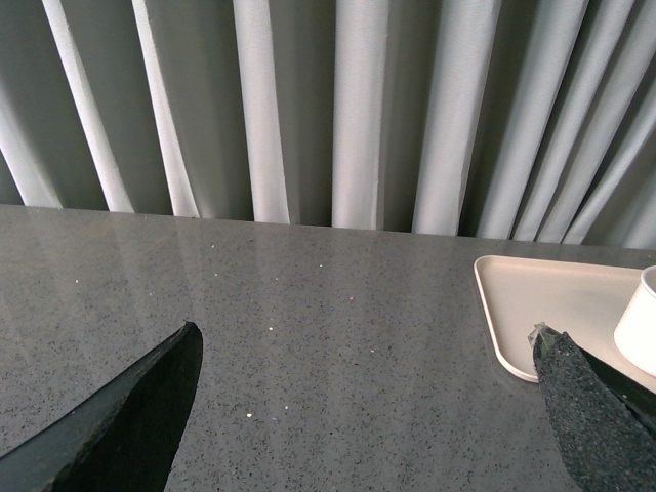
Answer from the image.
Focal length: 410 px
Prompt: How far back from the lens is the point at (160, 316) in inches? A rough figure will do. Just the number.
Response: 19

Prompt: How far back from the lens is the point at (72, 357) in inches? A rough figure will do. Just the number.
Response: 16

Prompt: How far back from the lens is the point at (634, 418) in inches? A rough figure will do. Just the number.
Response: 3

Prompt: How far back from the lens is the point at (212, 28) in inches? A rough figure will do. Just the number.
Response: 21

